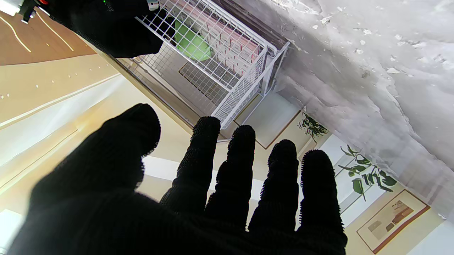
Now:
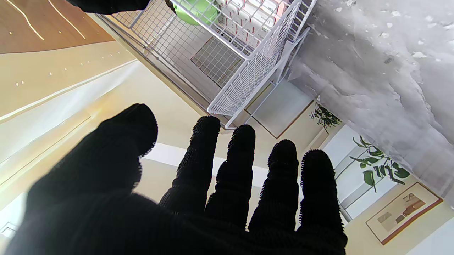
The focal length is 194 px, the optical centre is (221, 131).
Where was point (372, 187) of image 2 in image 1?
[361, 195]
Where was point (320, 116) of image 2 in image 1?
[307, 125]
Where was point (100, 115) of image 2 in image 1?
[87, 128]
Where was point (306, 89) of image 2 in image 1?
[293, 100]
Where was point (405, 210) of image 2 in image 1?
[394, 217]
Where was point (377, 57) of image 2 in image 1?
[355, 71]
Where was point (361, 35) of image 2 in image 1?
[338, 51]
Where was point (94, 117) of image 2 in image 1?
[80, 130]
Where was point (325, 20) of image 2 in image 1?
[303, 36]
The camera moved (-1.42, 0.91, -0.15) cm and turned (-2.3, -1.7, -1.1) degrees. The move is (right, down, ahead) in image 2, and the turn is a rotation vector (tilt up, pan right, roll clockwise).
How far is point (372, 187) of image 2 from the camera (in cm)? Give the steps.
Match in image 1: (361, 195)
Lens distortion: small
Corrected for the turn = (361, 195) rotated by (2.3, 1.7, 1.1) degrees = (367, 191)
Disparity in x = 367 − 372 = -5 px, too small to triangulate
Depth ≈ 48.8 cm
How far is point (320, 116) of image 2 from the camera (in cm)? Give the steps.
Match in image 1: (307, 125)
Lens distortion: small
Corrected for the turn = (307, 125) rotated by (2.3, 1.7, 1.1) degrees = (314, 119)
Disparity in x = 314 − 320 = -6 px, too small to triangulate
Depth ≈ 50.5 cm
